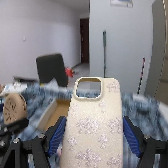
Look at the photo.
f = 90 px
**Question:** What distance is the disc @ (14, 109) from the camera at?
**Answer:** 126 mm

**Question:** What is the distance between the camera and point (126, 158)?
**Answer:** 179 mm

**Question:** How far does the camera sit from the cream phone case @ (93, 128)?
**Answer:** 99 mm

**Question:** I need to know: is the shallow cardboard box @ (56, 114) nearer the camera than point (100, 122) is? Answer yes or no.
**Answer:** No

